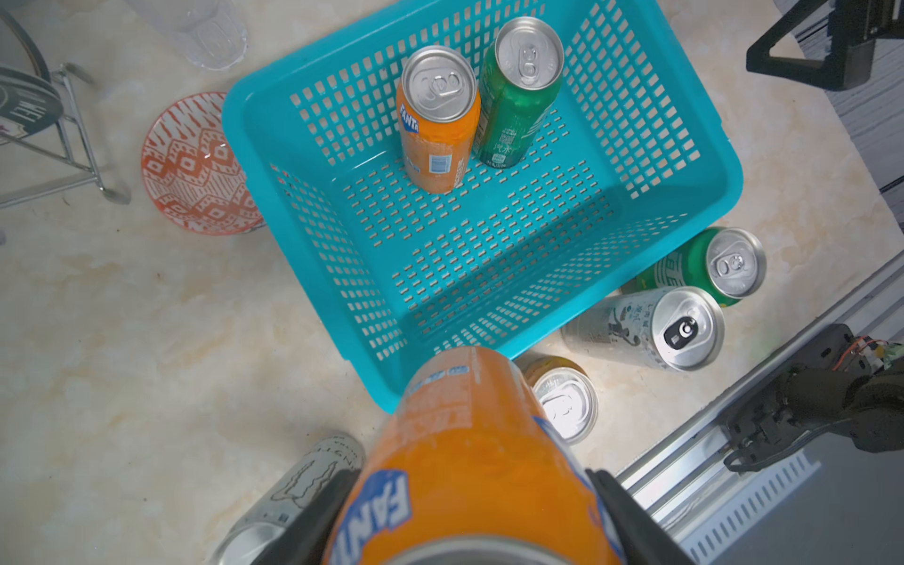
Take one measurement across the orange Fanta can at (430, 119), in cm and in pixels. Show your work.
Actual size ≈ 6.2 cm
Edges: (398, 122), (479, 116)
Apparent size = sqrt((479 - 398)^2 + (122 - 116)^2) = 81 px
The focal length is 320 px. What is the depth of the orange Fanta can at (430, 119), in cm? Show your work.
Distance = focal length * actual size / apparent size = 320 * 6.2 / 81 = 24.5 cm
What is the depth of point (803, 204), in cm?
39.6
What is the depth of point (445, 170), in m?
0.281
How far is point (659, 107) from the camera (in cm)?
28.5
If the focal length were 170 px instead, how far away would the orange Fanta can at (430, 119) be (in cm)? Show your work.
Distance = focal length * actual size / apparent size = 170 * 6.2 / 81 = 13.0 cm
